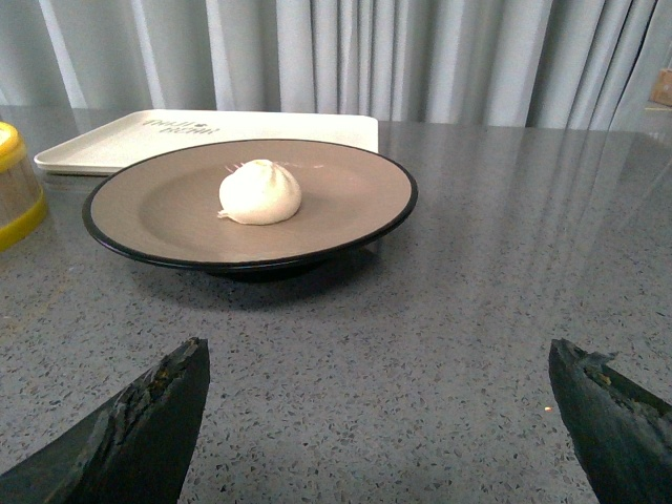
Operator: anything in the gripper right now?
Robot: Nothing, it's empty
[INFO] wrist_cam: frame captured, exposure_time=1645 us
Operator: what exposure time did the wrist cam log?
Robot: The logged exposure time is 1645 us.
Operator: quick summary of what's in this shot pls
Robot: A pale bun-like item sits on a wide brown dish with a dark rim, on a speckled grey surface with a cream tray behind it, a yellow-banded object at the left edge and dark gripper fingers in the foreground.
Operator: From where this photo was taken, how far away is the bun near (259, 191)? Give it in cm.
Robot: 28 cm
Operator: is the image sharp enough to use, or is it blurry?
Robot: It's sharp enough to use, with the main objects clearly visible.
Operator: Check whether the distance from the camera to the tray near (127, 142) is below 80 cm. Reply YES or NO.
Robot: YES
